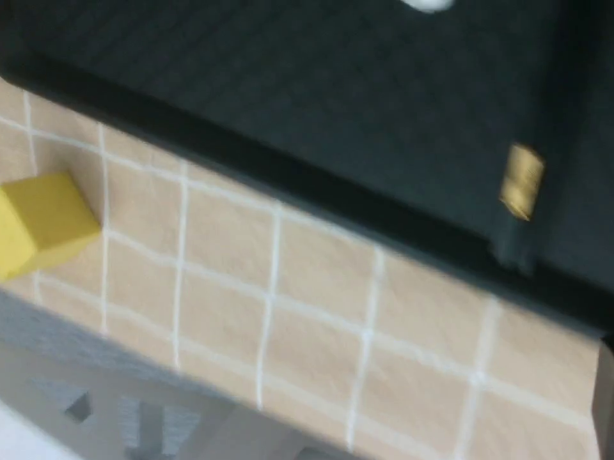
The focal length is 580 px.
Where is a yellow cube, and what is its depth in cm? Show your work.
Location: (43, 224)
Edge pixels: (22, 178), (50, 266)
Span in pixels = √((50 − 22)² + (266 − 178)²) = 92 px
True span ≈ 4.2 cm
Depth = focal length × true span ÷ span in pixels = 580 × 4.2 ÷ 92 = 26.5 cm
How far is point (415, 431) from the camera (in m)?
0.236
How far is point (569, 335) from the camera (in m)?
0.199
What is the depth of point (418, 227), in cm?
20.7
